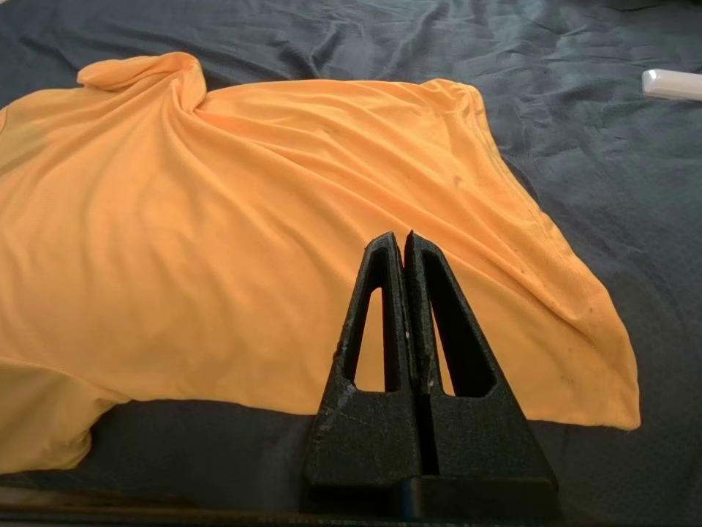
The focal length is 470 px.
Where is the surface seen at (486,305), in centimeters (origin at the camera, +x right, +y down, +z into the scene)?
(9.4, 2.9, 32.4)

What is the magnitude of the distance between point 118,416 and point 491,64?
1.857ft

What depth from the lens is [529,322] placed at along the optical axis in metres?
0.316

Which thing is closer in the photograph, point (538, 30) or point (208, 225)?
point (208, 225)

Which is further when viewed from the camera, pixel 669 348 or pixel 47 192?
pixel 47 192

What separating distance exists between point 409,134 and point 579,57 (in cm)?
32.3

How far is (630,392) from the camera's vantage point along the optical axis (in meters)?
0.289

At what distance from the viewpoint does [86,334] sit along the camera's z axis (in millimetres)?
337

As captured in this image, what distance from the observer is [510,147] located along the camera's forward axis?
438 millimetres

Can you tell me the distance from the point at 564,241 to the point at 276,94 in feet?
1.069

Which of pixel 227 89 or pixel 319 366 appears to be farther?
pixel 227 89

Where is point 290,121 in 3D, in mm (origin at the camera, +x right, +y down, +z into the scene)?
(-58, -138, 461)

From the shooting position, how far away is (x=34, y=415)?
0.373m

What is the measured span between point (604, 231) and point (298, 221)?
240mm

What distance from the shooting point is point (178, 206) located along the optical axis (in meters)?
0.390

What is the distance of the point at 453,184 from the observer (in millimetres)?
392

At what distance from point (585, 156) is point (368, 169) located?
0.658 feet

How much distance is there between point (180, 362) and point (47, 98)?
0.359m

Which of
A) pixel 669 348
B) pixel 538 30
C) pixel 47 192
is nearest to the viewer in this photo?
pixel 669 348

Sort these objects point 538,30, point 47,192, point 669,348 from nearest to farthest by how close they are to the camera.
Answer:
1. point 669,348
2. point 47,192
3. point 538,30

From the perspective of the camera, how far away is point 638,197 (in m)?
0.384

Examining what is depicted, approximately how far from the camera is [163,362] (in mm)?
341

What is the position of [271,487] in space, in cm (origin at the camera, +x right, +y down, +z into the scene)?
(-5.8, 16.4, 34.5)
